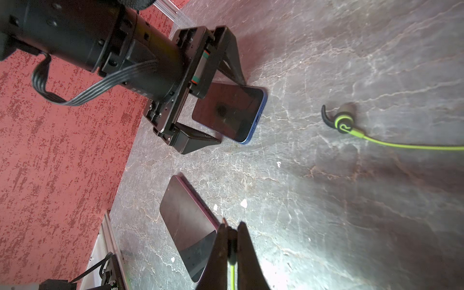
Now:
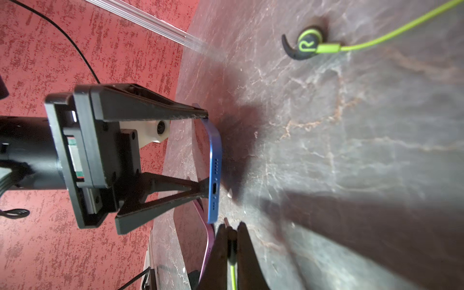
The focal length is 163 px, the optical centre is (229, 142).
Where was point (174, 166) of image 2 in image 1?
[155, 154]
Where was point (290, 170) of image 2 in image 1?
[310, 202]
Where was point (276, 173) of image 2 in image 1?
[297, 200]
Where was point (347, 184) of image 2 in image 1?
[354, 223]
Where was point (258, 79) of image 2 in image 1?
[285, 119]
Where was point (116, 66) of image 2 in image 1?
hidden
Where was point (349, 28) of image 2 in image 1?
[369, 124]
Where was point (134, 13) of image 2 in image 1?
out of view
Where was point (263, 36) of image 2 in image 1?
[294, 84]
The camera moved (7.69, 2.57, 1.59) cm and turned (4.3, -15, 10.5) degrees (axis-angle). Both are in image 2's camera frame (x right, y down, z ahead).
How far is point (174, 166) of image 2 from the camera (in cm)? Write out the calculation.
Same point in image 1: (155, 154)
Lens distortion: small
With the camera's turn undone = (155, 154) rotated by (-4.3, 15, -10.5) degrees = (205, 174)
Shift in x = 205 − 174 = 31 px
Pixels from centre = 205 − 229 = -24 px
Depth = (focal length × move right − pixels from centre × move ahead) / shift = (163 × 7.69 − (-24) × 1.59) / 31 = (1253.47 − (-38.16)) / 31 = 1291.63 / 31 = 41.7 cm
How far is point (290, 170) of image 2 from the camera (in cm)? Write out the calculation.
Same point in image 1: (310, 202)
Lens distortion: small
With the camera's turn undone = (310, 202) rotated by (-4.3, 15, -10.5) degrees = (391, 206)
Shift in x = 391 − 290 = 101 px
Pixels from centre = 391 − 229 = 162 px
Depth = (focal length × move right − pixels from centre × move ahead) / shift = (163 × 7.69 − 162 × 1.59) / 101 = (1253.47 − 257.58) / 101 = 995.89 / 101 = 9.9 cm
